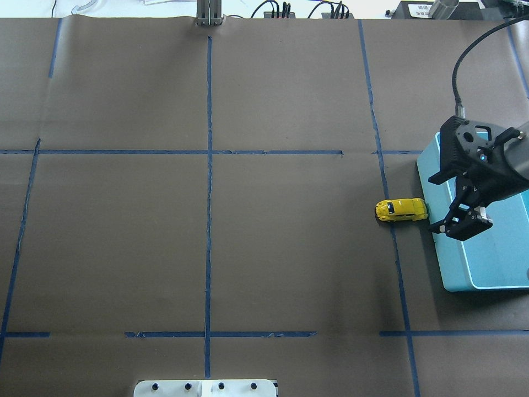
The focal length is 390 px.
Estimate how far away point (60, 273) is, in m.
0.80
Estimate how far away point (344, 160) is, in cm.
89.4
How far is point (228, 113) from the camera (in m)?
0.94
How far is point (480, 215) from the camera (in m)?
0.53
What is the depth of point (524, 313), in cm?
78.1
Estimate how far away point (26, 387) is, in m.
0.72
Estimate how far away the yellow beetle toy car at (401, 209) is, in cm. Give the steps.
Edges: (376, 209), (426, 209)
True span ≈ 10.5 cm
Apparent span = 426 - 376 = 50 px
Distance from the camera = focal length · true span / apparent span = 390 · 10.5 / 50 = 81.9 cm
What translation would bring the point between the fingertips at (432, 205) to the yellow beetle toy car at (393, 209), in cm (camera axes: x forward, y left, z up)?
16.2, -0.8, -1.2
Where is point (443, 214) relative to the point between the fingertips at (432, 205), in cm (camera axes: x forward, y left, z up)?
13.3, -9.6, -2.1
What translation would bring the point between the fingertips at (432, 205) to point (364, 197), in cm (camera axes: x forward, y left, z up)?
21.3, 3.3, 1.5
